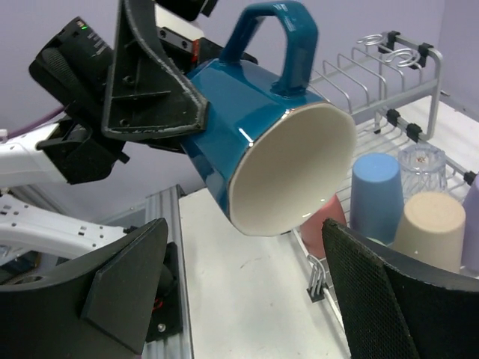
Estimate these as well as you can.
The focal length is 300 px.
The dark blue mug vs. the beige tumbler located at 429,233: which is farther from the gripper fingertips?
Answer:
the beige tumbler
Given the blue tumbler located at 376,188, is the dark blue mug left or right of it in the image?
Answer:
left
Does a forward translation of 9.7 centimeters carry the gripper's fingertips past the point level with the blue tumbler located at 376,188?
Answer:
no
